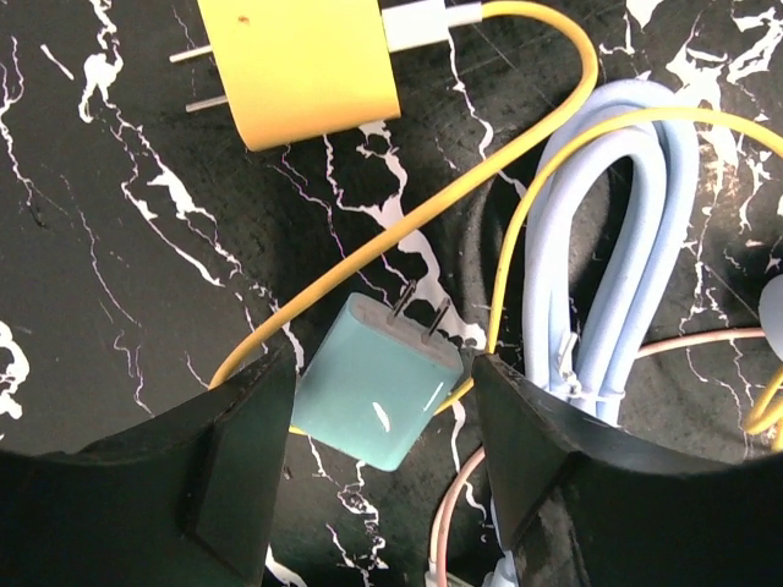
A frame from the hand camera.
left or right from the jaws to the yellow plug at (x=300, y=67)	Left.
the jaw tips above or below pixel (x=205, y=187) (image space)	Below.
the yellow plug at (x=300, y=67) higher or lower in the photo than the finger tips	Higher.
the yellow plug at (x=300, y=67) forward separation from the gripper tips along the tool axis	1.3 inches.
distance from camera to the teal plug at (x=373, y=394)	5.5 inches.
